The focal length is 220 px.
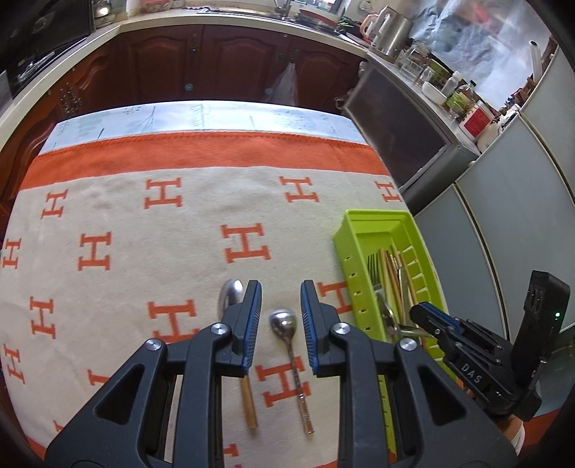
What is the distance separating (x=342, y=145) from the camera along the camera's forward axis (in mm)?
377

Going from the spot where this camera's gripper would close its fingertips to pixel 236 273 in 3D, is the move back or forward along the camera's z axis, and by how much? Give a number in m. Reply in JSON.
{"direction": "forward", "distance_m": 0.084}

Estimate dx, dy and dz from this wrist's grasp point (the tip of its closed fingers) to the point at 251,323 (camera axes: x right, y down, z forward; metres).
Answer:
(-0.012, 0.006, -0.045)

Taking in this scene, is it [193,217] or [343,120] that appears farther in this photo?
[343,120]

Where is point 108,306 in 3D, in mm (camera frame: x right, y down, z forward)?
(-168, 78, 156)

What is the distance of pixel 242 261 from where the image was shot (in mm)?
222

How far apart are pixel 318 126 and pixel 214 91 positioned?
684 mm

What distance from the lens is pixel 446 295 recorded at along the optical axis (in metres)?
0.535

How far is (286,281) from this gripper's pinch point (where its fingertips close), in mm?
97

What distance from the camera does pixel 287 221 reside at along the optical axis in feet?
0.858

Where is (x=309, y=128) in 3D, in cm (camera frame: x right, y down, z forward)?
(5.2, -18.3, 38.5)

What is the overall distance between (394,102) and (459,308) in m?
0.772

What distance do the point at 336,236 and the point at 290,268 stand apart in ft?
0.230

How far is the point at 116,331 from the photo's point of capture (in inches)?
5.82

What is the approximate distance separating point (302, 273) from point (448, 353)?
0.169 metres

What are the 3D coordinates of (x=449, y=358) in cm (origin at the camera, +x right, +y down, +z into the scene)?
(13.3, 10.4, 11.3)

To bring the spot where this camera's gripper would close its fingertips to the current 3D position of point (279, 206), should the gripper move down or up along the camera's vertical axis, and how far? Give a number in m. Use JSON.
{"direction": "up", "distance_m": 0.059}

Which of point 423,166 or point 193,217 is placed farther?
point 423,166

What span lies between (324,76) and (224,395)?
1.133 meters

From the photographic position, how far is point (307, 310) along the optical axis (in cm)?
9.5

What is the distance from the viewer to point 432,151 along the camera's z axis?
56.9 cm

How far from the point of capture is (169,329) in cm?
16.8

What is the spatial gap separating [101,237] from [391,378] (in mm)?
273

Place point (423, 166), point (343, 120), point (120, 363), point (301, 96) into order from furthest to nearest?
point (301, 96) > point (423, 166) > point (343, 120) > point (120, 363)

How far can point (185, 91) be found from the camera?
77.1 centimetres

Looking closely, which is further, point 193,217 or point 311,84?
point 311,84

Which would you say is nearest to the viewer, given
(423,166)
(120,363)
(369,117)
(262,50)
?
(120,363)
